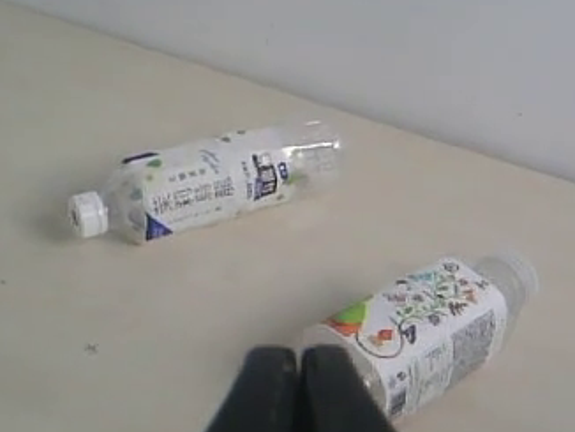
* **the surface at <321, 298> range from camera:** 61cm
* **distance from camera to the floral bottle at <429, 325>:** 50cm
* **depth reading for the surface at <87, 131>:** 75cm
* **front-most of the surface at <392, 168>, the surface at <64, 418>:** the surface at <64, 418>
* **the surface at <519, 291> distance from lens:** 60cm
* **the surface at <182, 344> depth estimate:** 56cm
